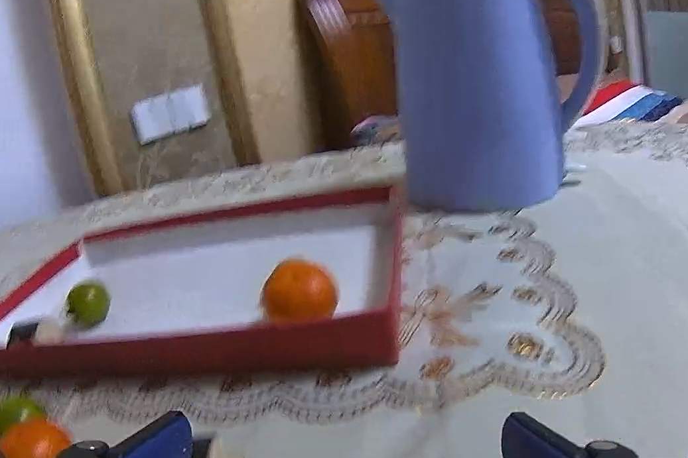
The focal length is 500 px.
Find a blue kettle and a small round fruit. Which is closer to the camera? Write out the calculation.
Blue kettle: pixel (483, 116), depth ≈ 37.9 cm
Small round fruit: pixel (299, 290), depth ≈ 26.8 cm
Comparison: 26.8 < 37.9
Closer: small round fruit
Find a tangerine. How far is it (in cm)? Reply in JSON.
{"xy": [34, 439], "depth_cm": 19.2}
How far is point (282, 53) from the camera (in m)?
1.203
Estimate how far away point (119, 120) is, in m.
0.967
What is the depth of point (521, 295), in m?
0.281
